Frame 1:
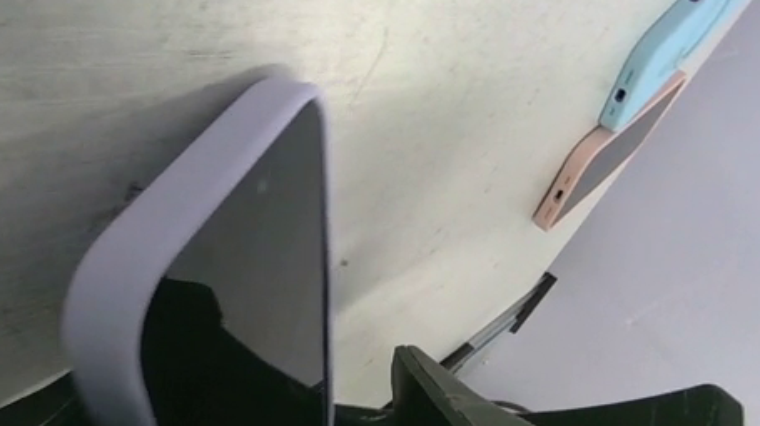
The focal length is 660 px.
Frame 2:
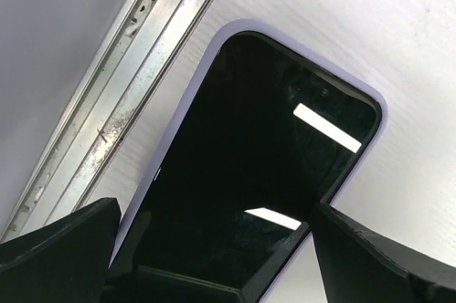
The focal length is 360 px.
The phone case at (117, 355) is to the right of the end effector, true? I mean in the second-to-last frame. No.
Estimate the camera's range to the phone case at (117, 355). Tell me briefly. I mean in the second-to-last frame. The depth is 9.1 cm.
